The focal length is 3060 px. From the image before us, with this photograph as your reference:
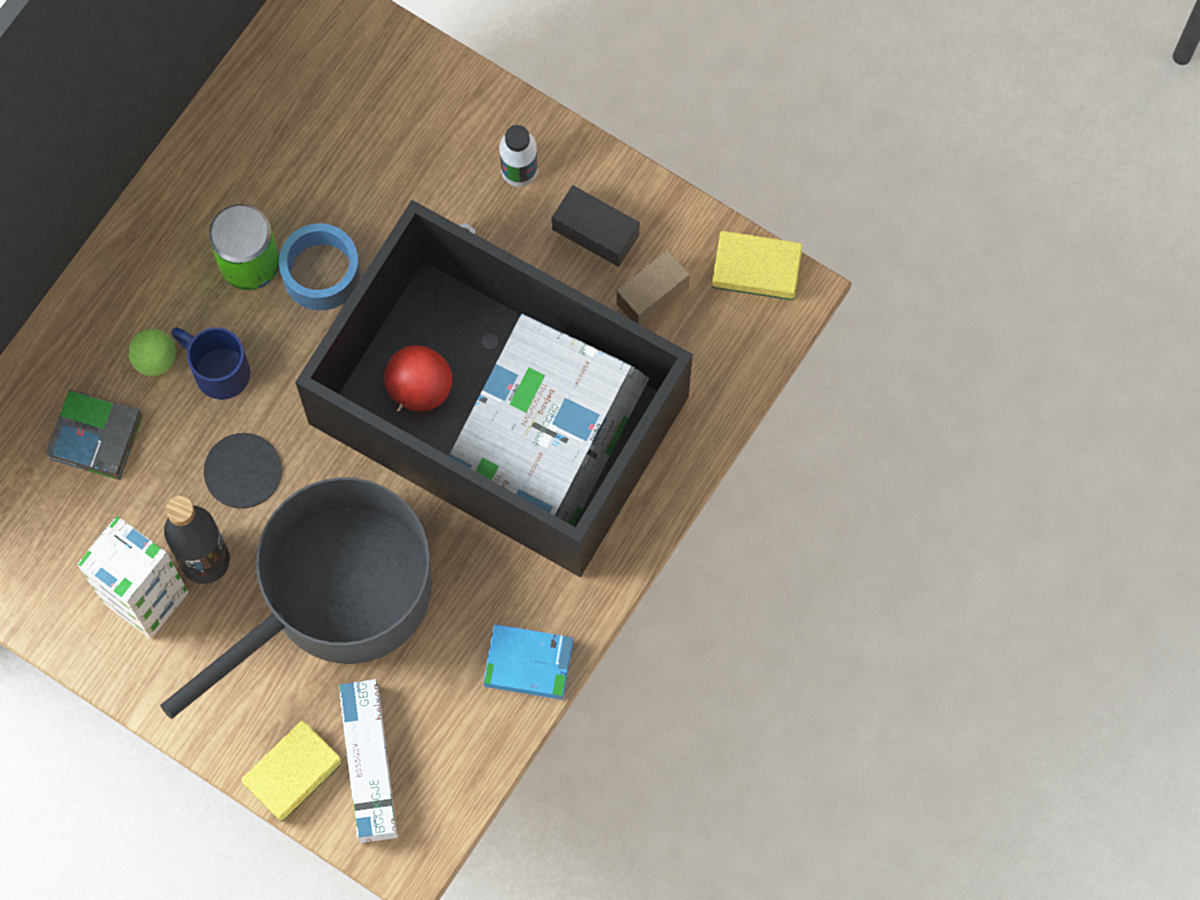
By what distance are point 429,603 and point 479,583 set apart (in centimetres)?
6.4

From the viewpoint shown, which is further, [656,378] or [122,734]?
[122,734]

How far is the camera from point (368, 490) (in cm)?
358.9

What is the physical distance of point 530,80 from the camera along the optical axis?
4.491 meters

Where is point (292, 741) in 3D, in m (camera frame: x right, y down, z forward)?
(-0.357, 0.338, 3.557)

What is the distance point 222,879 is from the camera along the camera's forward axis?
4.165 metres

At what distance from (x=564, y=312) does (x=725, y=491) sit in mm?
758

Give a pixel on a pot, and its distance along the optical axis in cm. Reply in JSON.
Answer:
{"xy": [333, 579], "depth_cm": 364.1}

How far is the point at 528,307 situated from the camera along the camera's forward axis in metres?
3.688

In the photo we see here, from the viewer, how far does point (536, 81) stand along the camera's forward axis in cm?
449.1

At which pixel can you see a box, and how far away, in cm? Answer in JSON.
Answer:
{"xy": [133, 577], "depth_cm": 344.6}

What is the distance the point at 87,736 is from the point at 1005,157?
155.1cm

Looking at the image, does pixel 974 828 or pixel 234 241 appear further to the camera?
pixel 974 828

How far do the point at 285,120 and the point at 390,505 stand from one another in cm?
53.5

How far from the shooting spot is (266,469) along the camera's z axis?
367.9 cm

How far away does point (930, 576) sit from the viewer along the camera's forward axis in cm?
428.3

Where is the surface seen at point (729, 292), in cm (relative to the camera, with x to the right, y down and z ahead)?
(15.8, -19.2, 374.5)

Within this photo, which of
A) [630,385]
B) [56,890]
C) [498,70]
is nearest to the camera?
[630,385]

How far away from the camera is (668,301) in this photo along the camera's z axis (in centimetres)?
372.9
